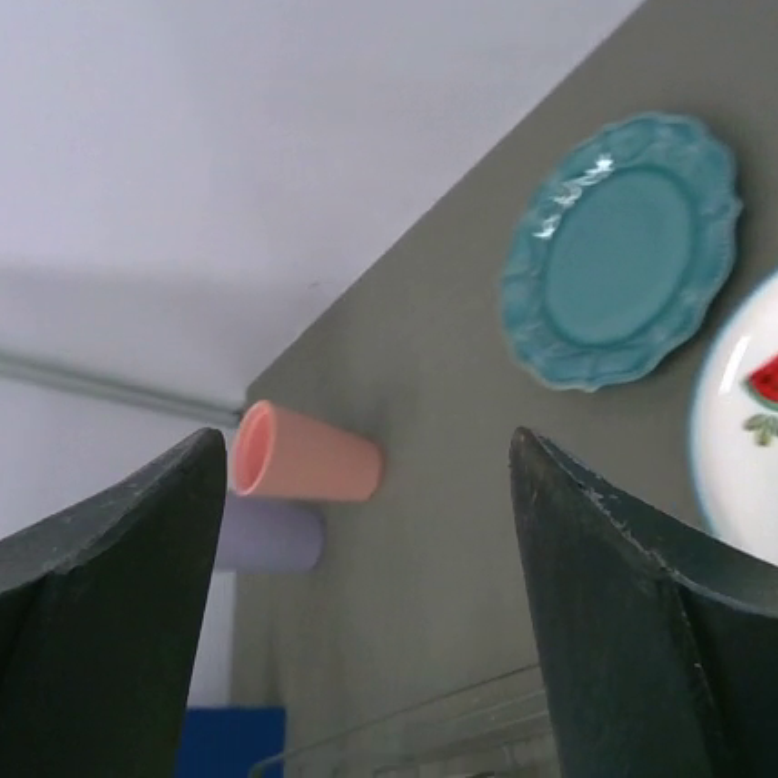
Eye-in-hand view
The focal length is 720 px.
the teal plate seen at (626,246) distance along gripper axis: 299 mm.
the teal plate side relative to gripper (left/right): Right.
